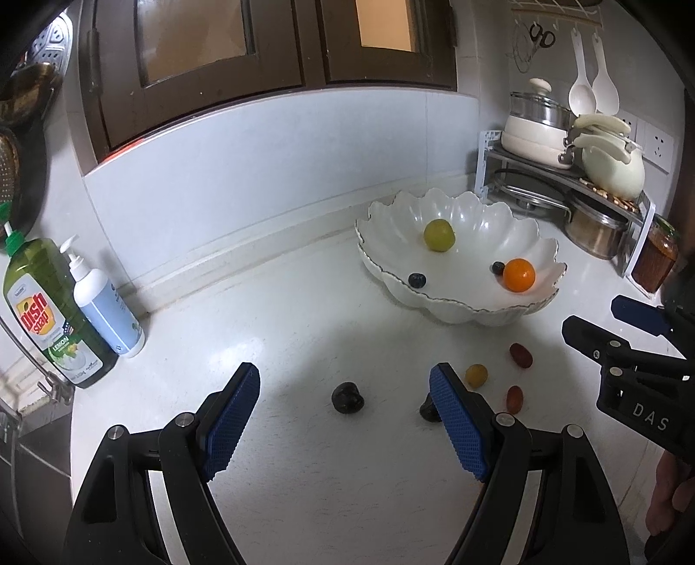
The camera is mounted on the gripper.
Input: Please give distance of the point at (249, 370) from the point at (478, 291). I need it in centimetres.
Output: Approx. 30.1 centimetres.
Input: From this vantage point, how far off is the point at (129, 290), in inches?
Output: Approx. 12.7 inches.
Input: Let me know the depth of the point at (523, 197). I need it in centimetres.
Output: Approx. 43.3 centimetres.
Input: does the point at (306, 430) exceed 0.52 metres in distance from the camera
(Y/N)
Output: N.
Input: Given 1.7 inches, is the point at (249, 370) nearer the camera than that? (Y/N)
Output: N.
